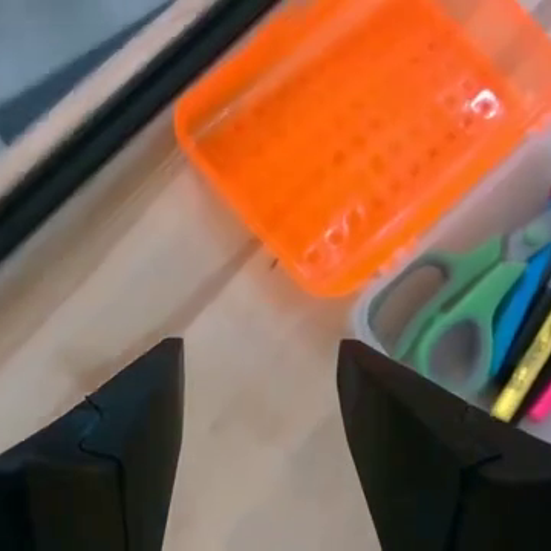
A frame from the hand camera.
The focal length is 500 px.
Query: Forward distance along the gripper's axis, fingertips to the scissors located at column 484, row 270? A rough figure will do.
Result: The along-axis distance from the fingertips to the scissors located at column 484, row 270 works out to 16cm.
Query: Sideways move to line up with the scissors located at column 484, row 270, please. A rough figure will do.
Result: The lateral move that lines the hand up with the scissors located at column 484, row 270 is 13cm right.
Query: how much further does the gripper need to advance to be level with the blue pen
A rough figure will do.
Result: In the pointing direction, the distance still to close between the jaws and the blue pen is 16cm.
Query: Side offset from my fingertips to the blue pen? A rough figure will do.
Result: The lateral shift required before the jaws line up with the blue pen is 15cm right.
